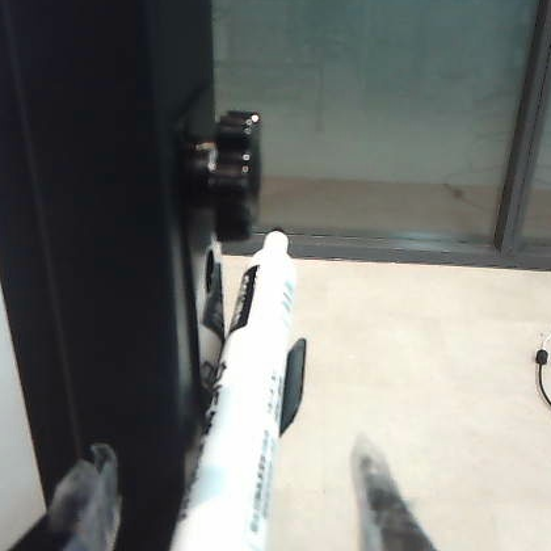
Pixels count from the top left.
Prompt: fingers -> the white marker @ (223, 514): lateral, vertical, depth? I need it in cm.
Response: left 0.1 centimeters, down 0.1 centimeters, back 0.8 centimeters

